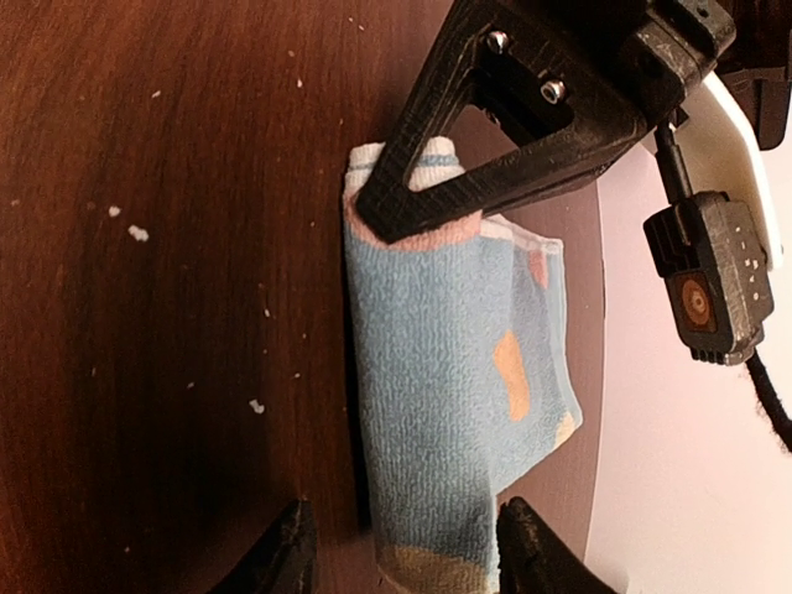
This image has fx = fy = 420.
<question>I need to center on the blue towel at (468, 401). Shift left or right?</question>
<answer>Right</answer>
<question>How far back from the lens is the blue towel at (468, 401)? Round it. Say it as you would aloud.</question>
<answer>Eleven centimetres</answer>
